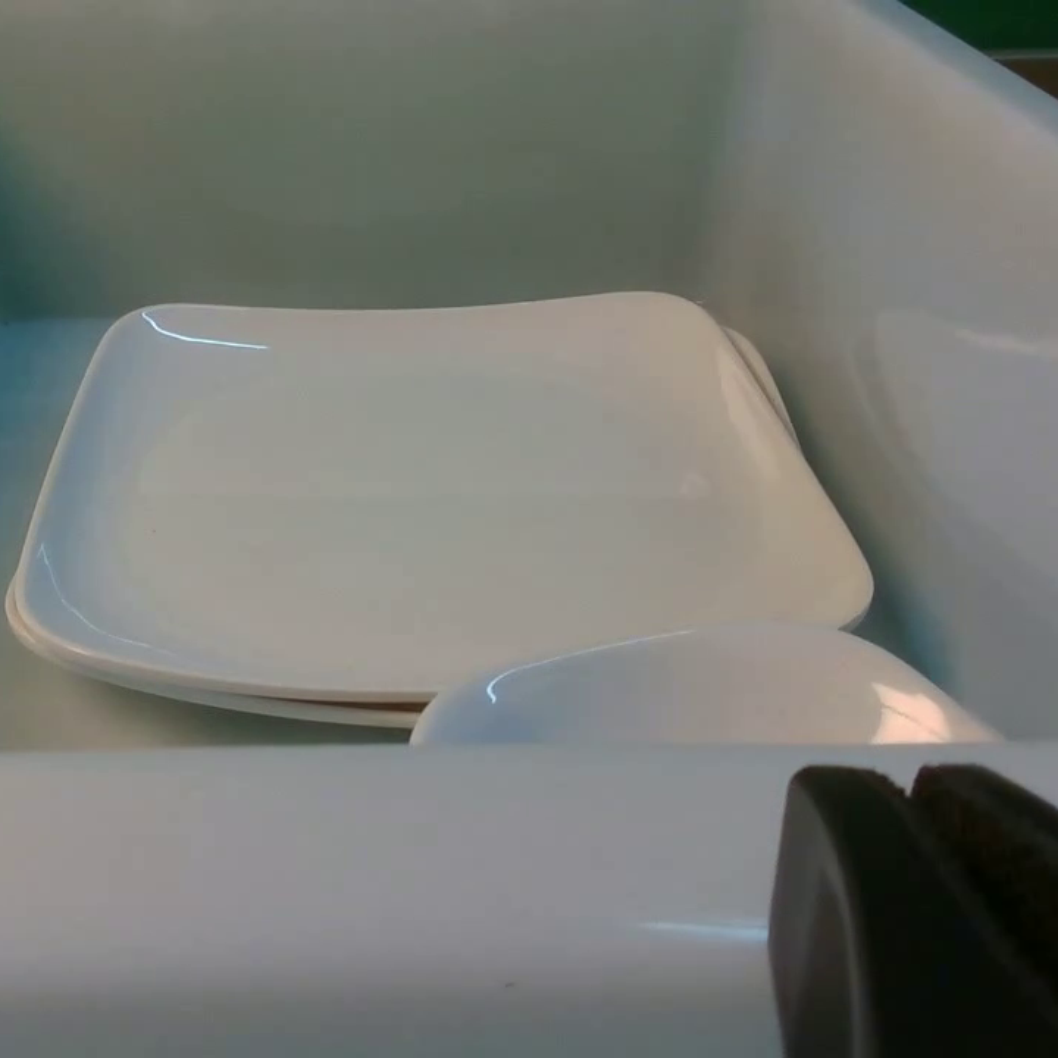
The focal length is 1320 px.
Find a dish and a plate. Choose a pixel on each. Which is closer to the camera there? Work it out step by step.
Dish: pixel (707, 689), depth ≈ 32.0 cm
Plate: pixel (428, 501), depth ≈ 44.8 cm
Compare the depths: 32.0 < 44.8
Closer: dish
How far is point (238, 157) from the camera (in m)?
0.550
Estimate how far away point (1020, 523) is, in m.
0.340
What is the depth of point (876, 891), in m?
0.097
